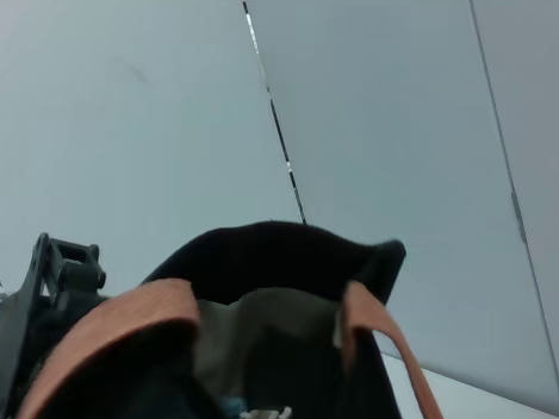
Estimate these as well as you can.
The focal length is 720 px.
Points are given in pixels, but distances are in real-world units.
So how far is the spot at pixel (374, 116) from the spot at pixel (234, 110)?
21.9 centimeters
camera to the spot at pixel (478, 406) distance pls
74.0 centimeters
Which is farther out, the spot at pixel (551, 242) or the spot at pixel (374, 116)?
the spot at pixel (374, 116)
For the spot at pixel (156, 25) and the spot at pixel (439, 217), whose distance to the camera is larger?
the spot at pixel (156, 25)
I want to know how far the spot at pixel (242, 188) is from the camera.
94.4 centimeters
